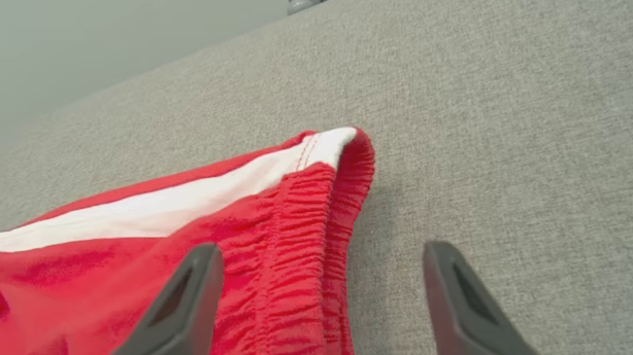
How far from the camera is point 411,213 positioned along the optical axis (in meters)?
0.191

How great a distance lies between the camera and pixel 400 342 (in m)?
0.159

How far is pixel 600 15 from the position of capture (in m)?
0.224

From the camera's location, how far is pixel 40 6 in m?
0.685

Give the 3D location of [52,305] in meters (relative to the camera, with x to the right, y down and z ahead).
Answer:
(-0.109, 0.053, 0.203)

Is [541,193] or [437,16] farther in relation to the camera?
[437,16]

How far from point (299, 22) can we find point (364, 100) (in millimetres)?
130

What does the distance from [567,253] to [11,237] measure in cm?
24.9

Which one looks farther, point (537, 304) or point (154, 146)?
point (154, 146)

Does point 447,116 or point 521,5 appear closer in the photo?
point 447,116

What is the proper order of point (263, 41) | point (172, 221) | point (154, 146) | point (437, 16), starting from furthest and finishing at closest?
1. point (263, 41)
2. point (154, 146)
3. point (437, 16)
4. point (172, 221)

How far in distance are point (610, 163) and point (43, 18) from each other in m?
0.733

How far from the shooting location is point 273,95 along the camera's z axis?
0.945 feet

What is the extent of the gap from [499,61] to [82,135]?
285mm

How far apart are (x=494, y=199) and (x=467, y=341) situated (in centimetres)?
11.2

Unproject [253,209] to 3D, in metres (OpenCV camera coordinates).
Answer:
(-0.020, 0.011, 0.166)

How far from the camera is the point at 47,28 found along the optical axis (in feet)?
2.318

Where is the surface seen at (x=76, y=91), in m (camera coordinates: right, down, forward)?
(-0.365, -0.132, 0.780)

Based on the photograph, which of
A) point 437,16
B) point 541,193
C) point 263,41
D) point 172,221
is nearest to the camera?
point 541,193

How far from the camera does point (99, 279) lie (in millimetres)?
206

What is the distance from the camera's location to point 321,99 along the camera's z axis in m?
0.265

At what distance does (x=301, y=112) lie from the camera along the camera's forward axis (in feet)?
0.860

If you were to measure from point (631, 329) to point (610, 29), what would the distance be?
0.135m
